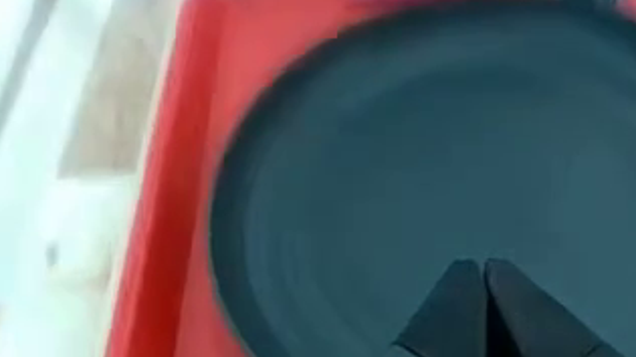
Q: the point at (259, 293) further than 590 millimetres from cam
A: no
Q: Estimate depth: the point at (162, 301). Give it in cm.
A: 30.8 centimetres
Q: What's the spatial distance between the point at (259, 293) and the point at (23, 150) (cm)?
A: 19.6 centimetres
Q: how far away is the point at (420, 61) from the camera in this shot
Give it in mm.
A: 358 millimetres
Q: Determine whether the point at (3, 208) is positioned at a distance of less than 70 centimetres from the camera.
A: yes
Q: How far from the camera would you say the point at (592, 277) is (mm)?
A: 269 millimetres
